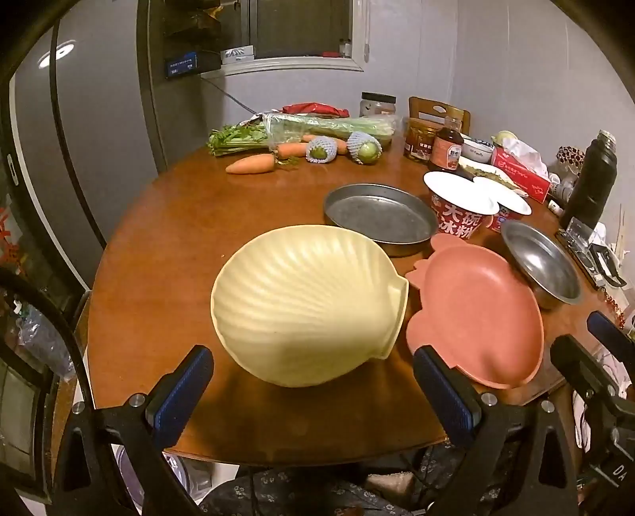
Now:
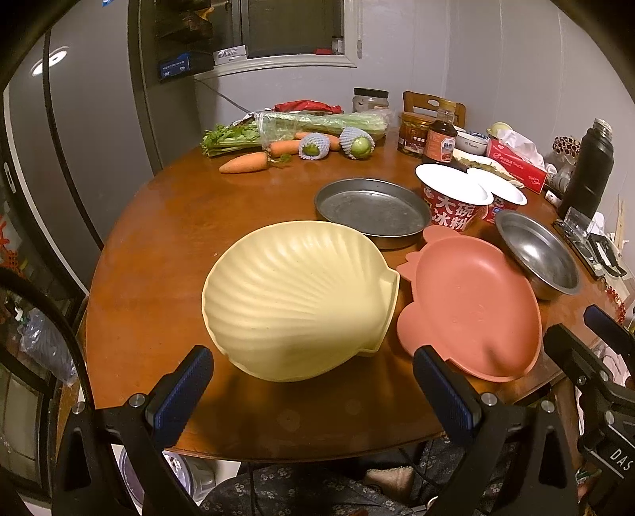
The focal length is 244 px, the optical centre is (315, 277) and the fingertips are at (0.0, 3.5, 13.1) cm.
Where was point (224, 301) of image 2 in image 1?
[232, 305]
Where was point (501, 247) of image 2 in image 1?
[506, 256]
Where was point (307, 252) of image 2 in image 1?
[316, 256]
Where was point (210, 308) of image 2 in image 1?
[219, 311]
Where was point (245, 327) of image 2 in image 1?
[253, 331]
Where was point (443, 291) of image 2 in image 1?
[449, 299]
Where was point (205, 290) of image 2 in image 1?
[214, 292]
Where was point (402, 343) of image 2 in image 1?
[411, 350]
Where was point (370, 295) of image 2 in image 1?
[378, 301]
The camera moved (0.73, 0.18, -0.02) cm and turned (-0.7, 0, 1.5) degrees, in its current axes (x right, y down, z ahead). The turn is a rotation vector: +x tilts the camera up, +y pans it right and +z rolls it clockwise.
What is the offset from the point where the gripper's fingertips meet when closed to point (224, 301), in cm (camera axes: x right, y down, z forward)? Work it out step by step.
Match in image 1: (232, 305)
Lens distortion: small
Without the rotation = (232, 305) rotated by (0.7, 0, -1.5) degrees = (233, 304)
Shift in x = 233 - 224 = 9 px, too small to triangulate
Depth by eye: about 17.5 cm
Right of the camera: about -6.9 cm
Down from the camera: about 1.8 cm
From the fingertips = (right, down, depth) - fingertips = (-6.9, 1.8, 17.5) - (0.0, 3.5, 13.1) = (-6.9, -1.7, 4.4) cm
Between the fingers? no
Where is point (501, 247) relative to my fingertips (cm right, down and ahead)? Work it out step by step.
Match in image 1: (506, 256)
Lens distortion: too large to triangulate
Depth by eye: about 21.0 cm
Right of the camera: about 20.6 cm
Down from the camera: about -3.4 cm
From the fingertips = (right, down, depth) - fingertips = (20.6, -3.4, 21.0) - (0.0, 3.5, 13.1) = (20.6, -6.9, 7.9) cm
Between the fingers? no
